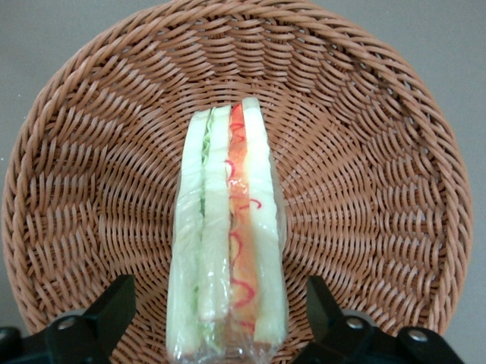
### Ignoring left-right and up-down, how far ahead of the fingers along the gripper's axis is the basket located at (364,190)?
~6.4 cm.

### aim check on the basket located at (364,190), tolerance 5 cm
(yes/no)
No.

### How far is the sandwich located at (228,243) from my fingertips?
~4.6 cm.

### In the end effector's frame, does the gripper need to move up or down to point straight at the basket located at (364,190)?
Up.

